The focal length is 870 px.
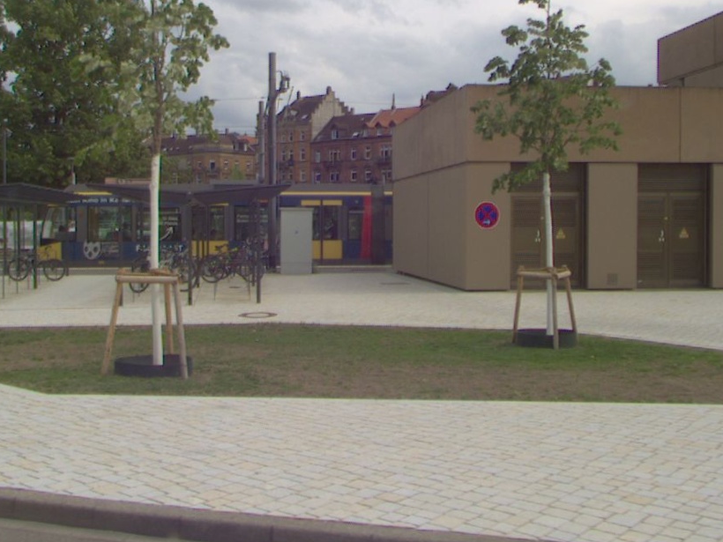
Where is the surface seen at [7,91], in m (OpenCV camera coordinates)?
(-23.80, -11.61, 56.17)

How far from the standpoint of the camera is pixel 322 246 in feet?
106

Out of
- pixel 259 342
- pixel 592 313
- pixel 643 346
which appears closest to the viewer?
pixel 643 346

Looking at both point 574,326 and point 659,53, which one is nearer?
point 574,326

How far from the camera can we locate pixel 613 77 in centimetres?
1303

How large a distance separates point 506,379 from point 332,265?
22350 mm

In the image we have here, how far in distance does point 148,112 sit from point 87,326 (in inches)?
293

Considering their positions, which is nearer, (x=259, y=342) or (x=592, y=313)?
(x=259, y=342)

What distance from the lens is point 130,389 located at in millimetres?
8477

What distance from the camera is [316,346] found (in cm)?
1355

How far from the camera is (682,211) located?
20.9 meters

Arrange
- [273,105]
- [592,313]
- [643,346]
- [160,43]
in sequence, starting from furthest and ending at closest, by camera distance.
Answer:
[273,105]
[592,313]
[643,346]
[160,43]

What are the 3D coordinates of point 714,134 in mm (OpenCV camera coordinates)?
(8127, -3065, 20600)

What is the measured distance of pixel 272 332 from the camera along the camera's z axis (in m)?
15.4

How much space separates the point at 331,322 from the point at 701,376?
7.45 m

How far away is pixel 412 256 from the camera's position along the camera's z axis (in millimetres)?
25918

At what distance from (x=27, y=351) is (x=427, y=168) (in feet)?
44.5

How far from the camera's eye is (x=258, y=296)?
18980 mm

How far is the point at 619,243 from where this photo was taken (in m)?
20.4

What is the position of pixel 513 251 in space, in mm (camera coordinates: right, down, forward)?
(3485, -451, 20375)

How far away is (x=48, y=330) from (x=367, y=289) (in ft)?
28.1

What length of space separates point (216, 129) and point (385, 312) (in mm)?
7354

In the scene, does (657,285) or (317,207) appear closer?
(657,285)
